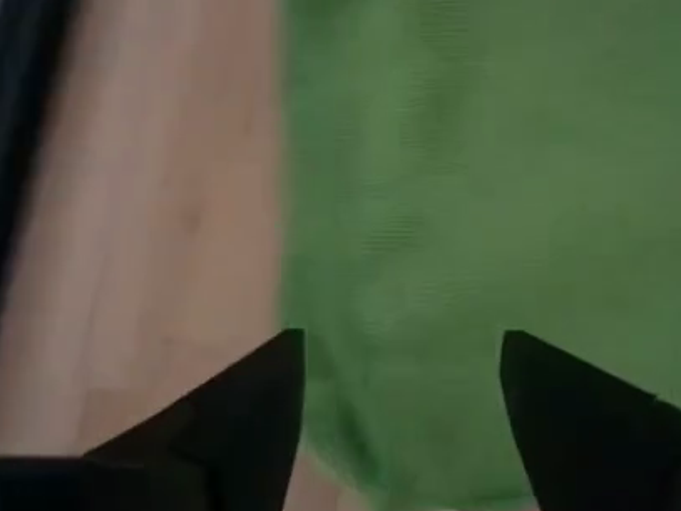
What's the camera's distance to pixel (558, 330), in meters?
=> The depth is 0.164 m.
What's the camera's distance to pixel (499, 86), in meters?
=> The depth is 0.182 m.
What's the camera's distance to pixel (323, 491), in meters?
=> The depth is 0.167 m.
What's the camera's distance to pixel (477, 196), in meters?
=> The depth is 0.176 m.
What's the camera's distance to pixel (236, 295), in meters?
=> The depth is 0.183 m.
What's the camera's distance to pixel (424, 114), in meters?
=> The depth is 0.184 m.
